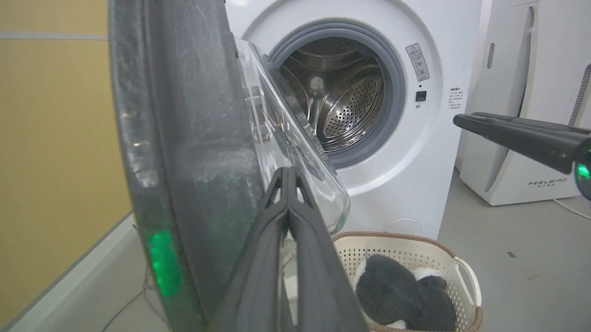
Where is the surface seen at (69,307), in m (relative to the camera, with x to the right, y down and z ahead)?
(-0.698, 0.458, 0.653)

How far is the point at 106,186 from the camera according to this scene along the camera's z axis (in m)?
0.85

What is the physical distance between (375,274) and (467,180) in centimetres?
72.7

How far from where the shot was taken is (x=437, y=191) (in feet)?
1.93

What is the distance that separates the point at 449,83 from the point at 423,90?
5.1 centimetres

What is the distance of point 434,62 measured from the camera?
1.524 feet

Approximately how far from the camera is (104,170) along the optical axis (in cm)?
84.6

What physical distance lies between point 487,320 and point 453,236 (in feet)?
0.91

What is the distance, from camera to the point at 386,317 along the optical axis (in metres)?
0.47

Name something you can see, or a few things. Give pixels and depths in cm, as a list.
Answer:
- white appliance (496,163): 77.0 cm

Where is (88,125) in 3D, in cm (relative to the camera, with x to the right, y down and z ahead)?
(-74.2, -13.2, 78.9)

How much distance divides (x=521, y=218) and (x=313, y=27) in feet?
3.10

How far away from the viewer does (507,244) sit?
2.194 feet

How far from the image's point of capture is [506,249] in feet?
2.14

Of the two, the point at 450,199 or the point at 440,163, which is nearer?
the point at 440,163

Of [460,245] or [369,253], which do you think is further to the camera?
[460,245]

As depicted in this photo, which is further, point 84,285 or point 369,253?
point 84,285

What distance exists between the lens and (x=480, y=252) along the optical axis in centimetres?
66.0
